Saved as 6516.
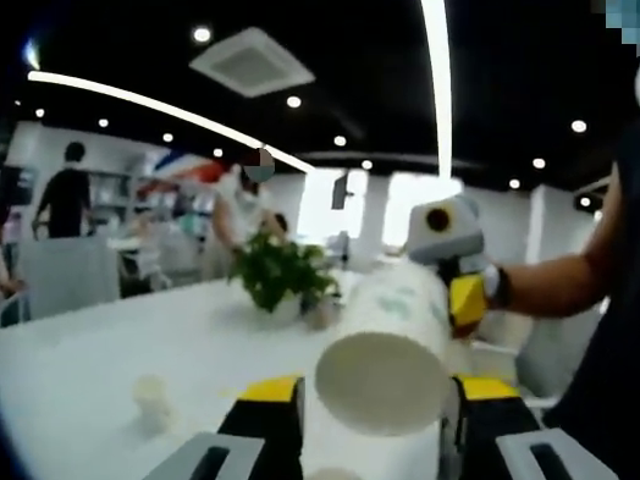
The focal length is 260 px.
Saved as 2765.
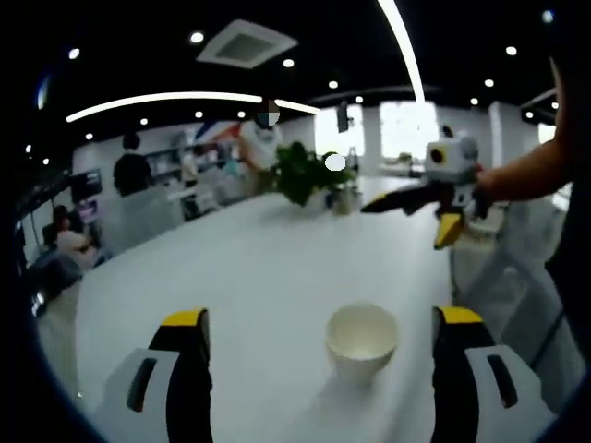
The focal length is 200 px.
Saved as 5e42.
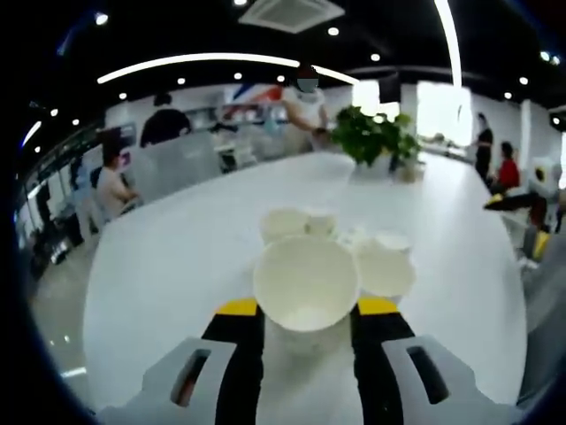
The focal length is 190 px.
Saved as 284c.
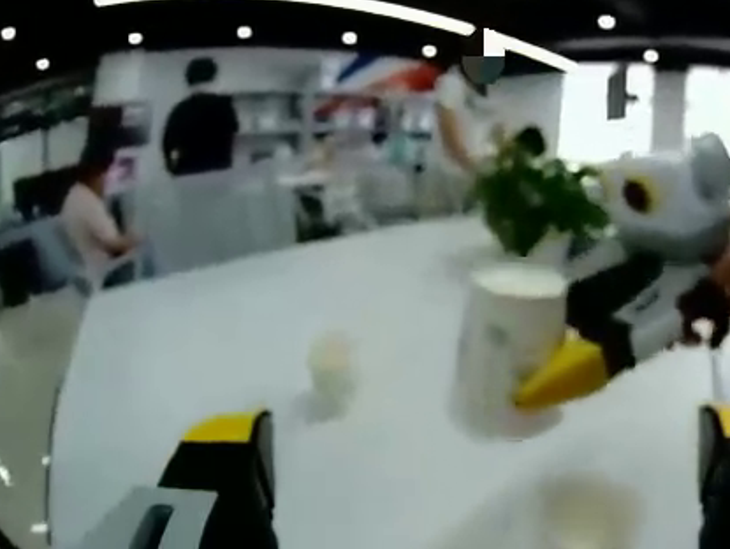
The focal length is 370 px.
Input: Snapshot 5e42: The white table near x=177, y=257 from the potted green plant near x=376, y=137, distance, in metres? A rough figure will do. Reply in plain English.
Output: Around 0.7 meters.
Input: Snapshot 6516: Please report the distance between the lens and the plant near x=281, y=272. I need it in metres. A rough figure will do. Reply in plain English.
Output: It's 0.8 meters away.
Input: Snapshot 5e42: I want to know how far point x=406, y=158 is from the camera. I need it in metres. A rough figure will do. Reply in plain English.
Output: The camera is 0.7 meters from point x=406, y=158.
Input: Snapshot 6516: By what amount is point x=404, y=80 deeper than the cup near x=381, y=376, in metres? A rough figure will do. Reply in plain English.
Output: That's about 2.4 meters.
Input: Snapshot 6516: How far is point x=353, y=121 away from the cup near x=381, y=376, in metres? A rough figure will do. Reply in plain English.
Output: Close to 4.4 meters.
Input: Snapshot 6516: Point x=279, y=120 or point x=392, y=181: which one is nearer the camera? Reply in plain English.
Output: Point x=279, y=120, it seems.
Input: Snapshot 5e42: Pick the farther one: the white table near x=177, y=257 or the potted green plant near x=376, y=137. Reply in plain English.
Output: The potted green plant, it's more distant.
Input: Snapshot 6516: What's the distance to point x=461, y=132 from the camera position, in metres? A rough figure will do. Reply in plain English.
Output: The camera is 3.3 meters from point x=461, y=132.
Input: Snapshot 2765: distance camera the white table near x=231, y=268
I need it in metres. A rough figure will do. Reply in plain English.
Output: Somewhere near 0.5 meters.
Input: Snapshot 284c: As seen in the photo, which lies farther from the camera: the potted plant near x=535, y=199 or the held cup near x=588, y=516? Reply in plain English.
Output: I think the potted plant.
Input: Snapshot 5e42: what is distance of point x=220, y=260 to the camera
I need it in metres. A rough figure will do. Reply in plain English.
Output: I'd say 0.3 meters.
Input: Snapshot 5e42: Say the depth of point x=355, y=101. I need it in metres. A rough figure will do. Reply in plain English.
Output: I'd estimate 5.0 meters.
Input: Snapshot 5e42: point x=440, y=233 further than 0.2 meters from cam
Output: Yes.
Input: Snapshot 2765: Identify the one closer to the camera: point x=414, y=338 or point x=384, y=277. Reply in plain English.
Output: Closer: point x=414, y=338
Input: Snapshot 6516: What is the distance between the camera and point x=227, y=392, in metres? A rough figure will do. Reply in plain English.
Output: 0.5 meters, roughly.
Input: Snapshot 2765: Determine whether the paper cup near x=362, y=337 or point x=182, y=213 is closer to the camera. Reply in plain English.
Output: The paper cup near x=362, y=337, I think.
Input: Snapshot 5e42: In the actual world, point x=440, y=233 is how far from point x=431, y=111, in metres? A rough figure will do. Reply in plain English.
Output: ~5.4 meters
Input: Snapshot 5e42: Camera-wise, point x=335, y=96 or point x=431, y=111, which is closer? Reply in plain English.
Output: It looks like point x=431, y=111 is nearer.
